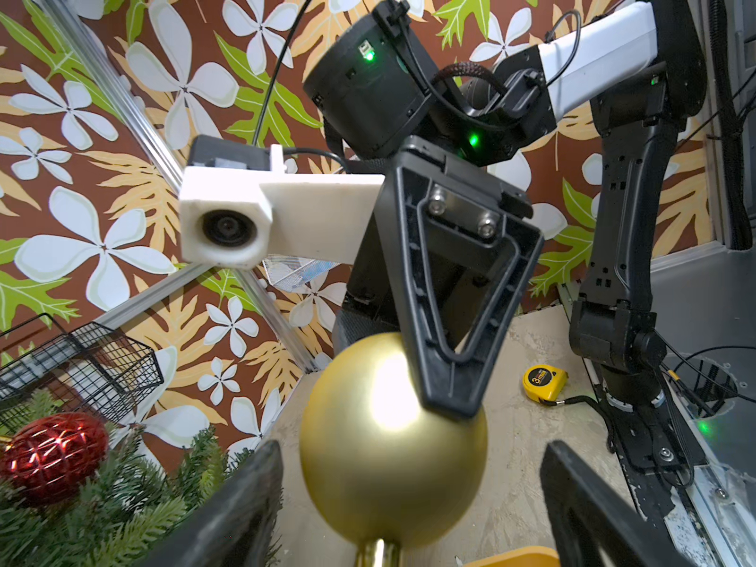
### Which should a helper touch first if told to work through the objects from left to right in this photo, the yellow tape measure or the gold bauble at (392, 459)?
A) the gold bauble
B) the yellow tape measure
A

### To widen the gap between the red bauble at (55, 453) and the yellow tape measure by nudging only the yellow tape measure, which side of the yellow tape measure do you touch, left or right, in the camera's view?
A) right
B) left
B

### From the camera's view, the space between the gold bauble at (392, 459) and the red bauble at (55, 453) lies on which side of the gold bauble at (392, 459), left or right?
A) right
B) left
B

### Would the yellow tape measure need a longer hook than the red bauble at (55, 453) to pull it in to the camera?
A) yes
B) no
A

